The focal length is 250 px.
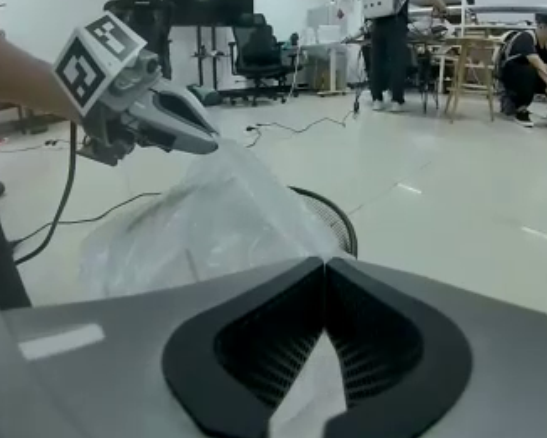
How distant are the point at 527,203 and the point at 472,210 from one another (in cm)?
23.7

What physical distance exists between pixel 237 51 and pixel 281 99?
0.84m

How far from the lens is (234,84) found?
3.39m

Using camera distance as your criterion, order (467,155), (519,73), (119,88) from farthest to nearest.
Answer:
1. (519,73)
2. (467,155)
3. (119,88)

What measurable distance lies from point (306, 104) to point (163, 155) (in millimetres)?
1831

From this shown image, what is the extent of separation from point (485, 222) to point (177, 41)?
363.9 centimetres

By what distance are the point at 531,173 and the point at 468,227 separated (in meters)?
0.63

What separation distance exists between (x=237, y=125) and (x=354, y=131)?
914mm

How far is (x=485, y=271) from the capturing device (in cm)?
46.3

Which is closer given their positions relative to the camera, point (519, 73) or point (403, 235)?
point (403, 235)

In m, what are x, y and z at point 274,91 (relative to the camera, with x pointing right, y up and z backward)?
(-0.041, 1.838, -3.396)

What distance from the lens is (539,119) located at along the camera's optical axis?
5.071ft

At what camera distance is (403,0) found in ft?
4.61

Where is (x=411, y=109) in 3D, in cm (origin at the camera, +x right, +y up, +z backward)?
(138.2, 104.8, -210.8)

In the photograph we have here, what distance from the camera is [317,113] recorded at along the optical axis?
213.4 cm

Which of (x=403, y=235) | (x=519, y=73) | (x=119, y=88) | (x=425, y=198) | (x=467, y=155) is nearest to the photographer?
(x=119, y=88)

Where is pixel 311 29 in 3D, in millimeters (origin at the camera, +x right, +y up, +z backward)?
(442, 2647, -2875)

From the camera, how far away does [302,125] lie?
69.09 inches

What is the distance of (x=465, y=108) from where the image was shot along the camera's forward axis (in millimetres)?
2140

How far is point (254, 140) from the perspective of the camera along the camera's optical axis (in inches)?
58.21

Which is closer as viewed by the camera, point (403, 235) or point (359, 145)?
point (403, 235)

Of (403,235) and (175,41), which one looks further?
(175,41)

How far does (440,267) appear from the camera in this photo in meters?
0.51
